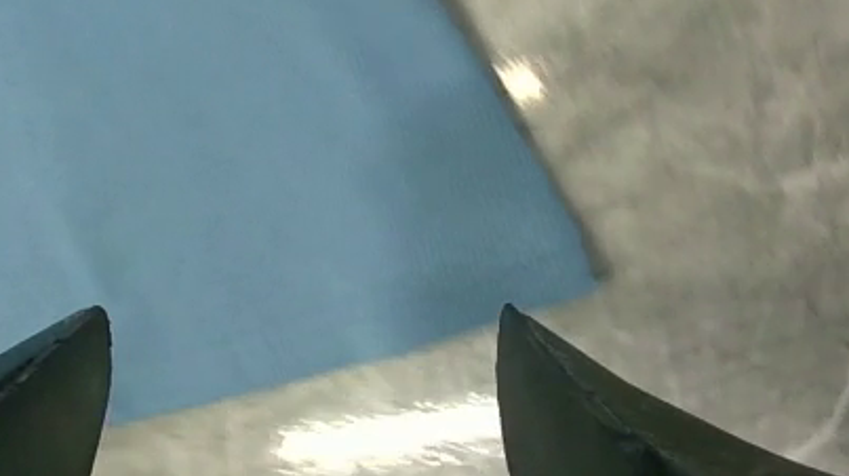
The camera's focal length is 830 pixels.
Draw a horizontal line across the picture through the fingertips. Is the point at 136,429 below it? Yes.
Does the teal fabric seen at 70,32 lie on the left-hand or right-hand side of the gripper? Left, that's it.
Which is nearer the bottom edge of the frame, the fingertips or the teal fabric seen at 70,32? The fingertips are nearer the bottom of the frame than the teal fabric seen at 70,32.
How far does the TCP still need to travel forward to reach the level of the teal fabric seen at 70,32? About 13.3cm along the axis.
